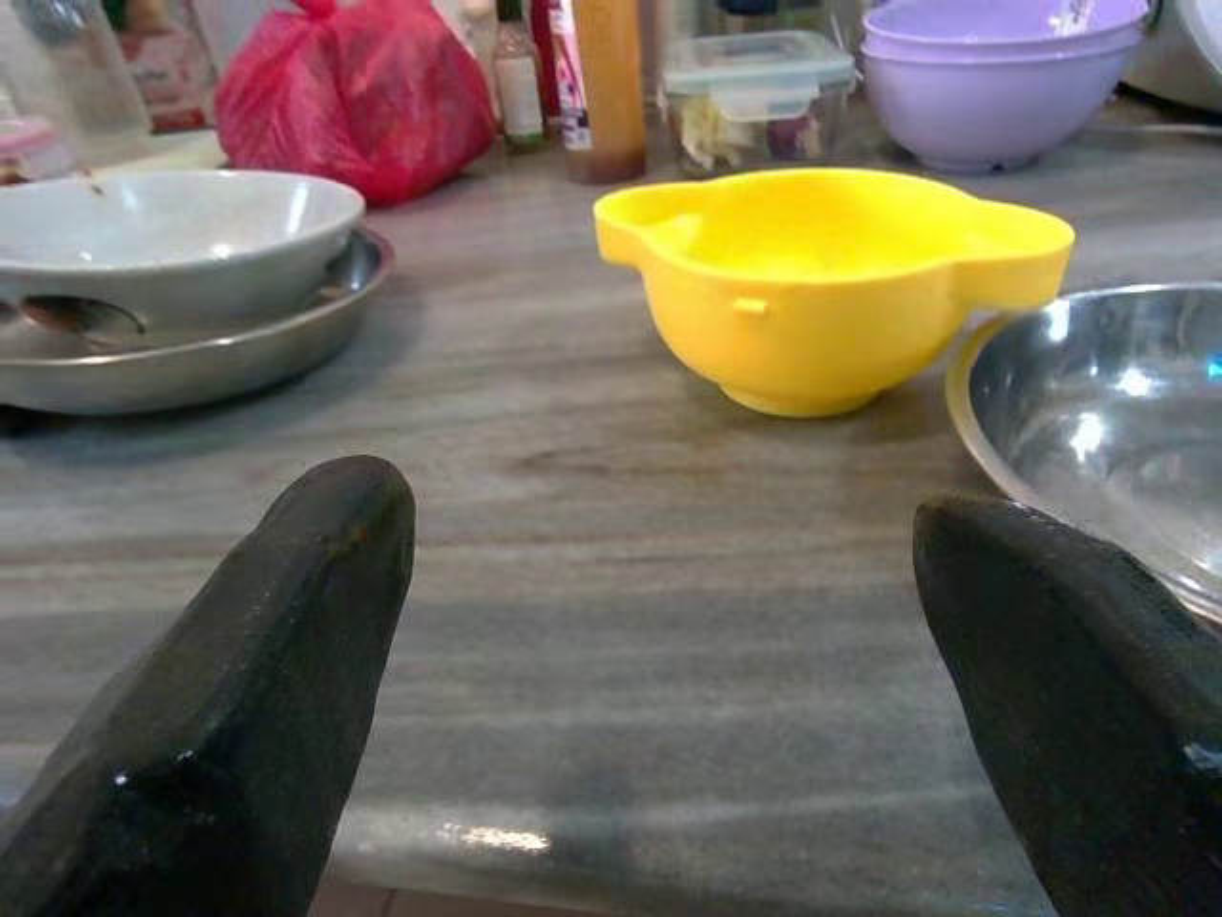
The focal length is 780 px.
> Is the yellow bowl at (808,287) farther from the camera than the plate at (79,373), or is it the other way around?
The plate.
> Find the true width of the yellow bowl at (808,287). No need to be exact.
~11 cm.
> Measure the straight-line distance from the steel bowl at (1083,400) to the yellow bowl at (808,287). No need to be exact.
~9 cm.
